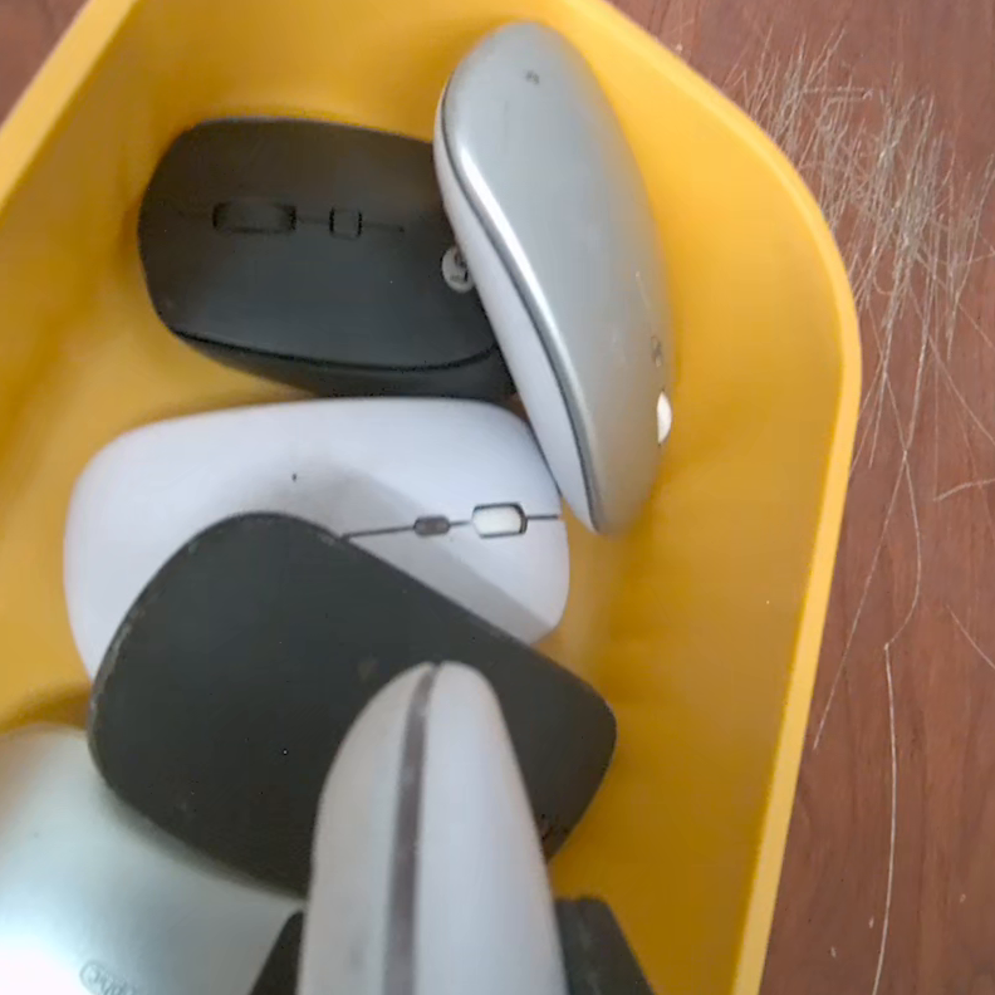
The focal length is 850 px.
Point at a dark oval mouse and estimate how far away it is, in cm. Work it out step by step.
Pixel: (309, 280)
Edge pixels: (321, 392), (331, 123)
Apparent size = sqrt((331 - 321)^2 + (392 - 123)^2) = 269 px
True size ≈ 5.6 cm
Depth = focal length * true size / apparent size = 850 * 5.6 / 269 = 17.7 cm
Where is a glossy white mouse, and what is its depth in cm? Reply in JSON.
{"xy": [58, 950], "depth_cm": 13.8}
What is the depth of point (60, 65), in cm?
13.0
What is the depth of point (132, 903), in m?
0.14
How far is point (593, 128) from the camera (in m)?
0.17
